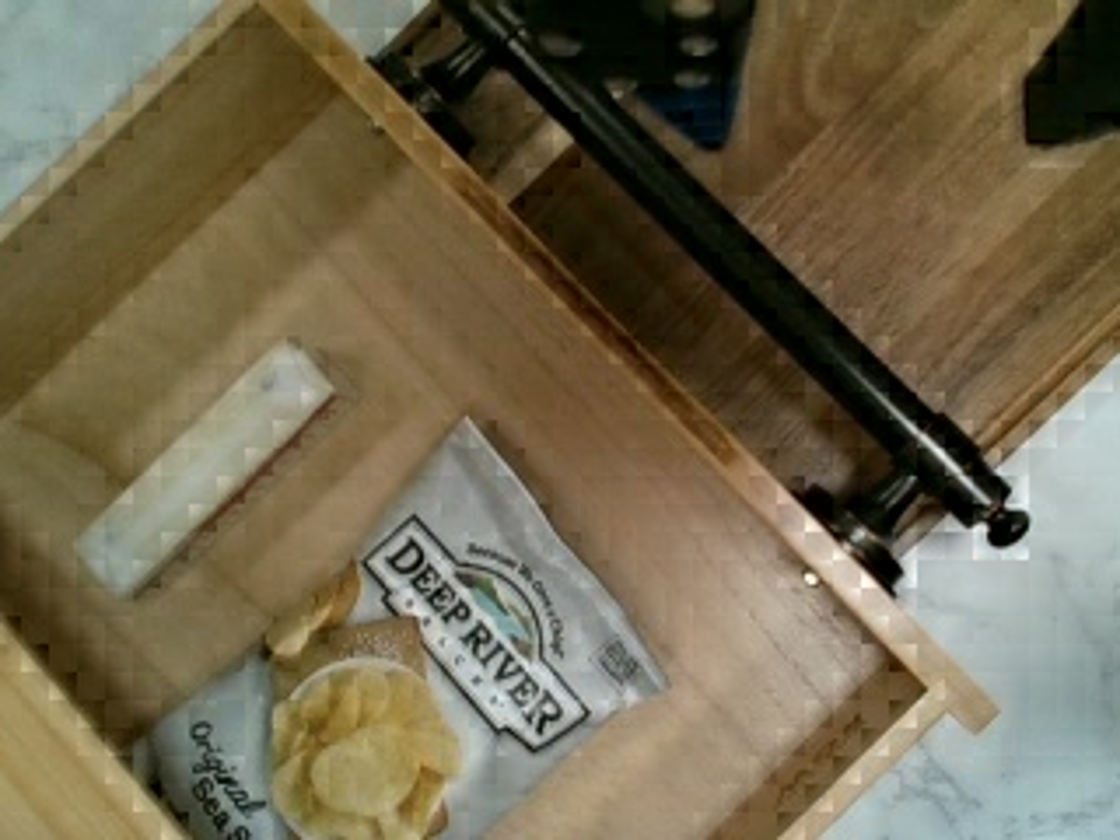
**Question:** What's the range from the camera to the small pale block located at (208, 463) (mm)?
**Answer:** approximately 416 mm

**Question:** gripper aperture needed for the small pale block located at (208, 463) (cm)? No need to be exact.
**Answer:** approximately 3 cm

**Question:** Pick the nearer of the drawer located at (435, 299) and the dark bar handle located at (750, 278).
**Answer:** the dark bar handle

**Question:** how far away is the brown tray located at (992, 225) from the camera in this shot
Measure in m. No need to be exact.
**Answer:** approximately 0.45 m

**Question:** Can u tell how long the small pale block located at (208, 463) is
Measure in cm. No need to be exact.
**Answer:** approximately 12 cm

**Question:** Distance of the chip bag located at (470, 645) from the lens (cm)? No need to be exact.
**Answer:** approximately 40 cm

